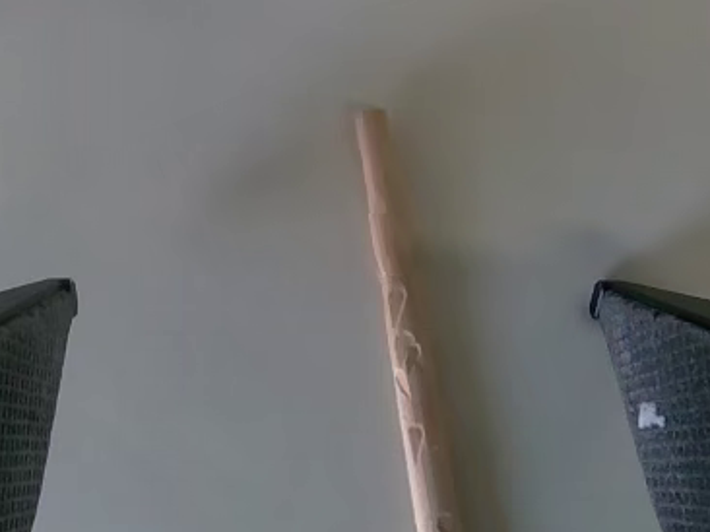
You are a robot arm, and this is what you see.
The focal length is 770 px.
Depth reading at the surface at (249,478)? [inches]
4.2 in.
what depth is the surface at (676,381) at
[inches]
3.5 in.
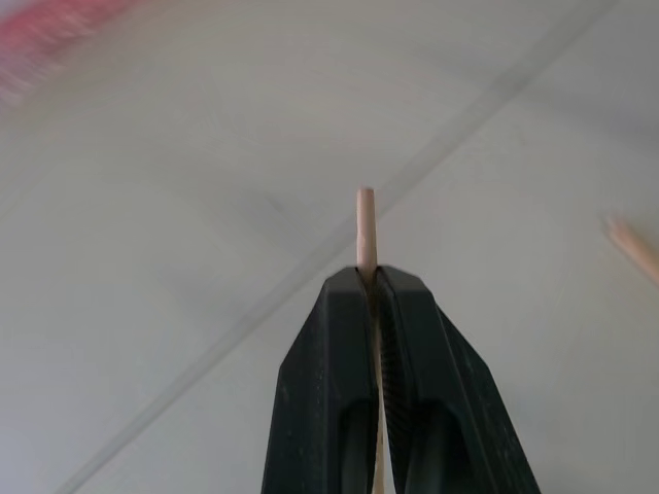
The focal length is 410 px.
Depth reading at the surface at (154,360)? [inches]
6.9 in.
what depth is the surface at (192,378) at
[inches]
6.7 in.
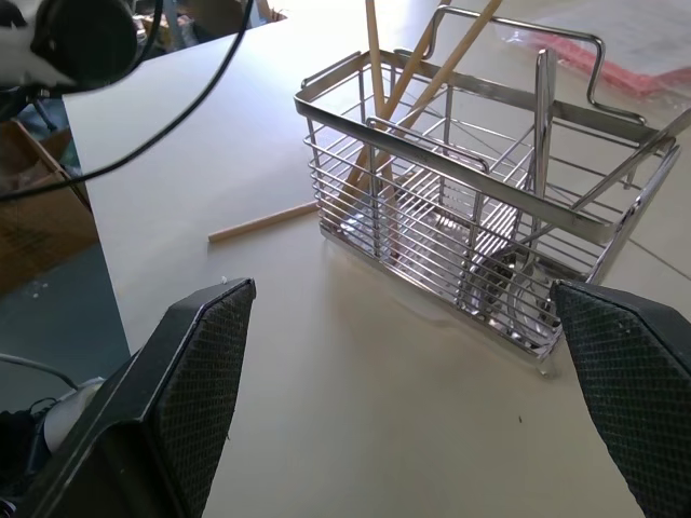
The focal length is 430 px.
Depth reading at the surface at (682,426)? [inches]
2.4 in.
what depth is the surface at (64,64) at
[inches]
9.7 in.
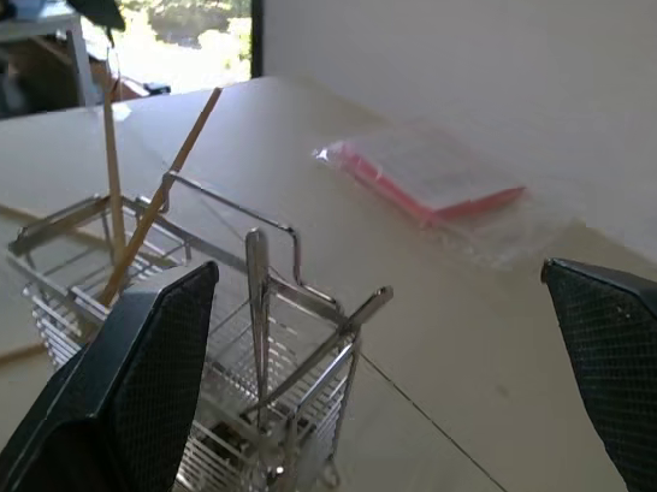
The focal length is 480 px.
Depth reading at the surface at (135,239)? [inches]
11.0 in.
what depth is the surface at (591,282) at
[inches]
3.4 in.
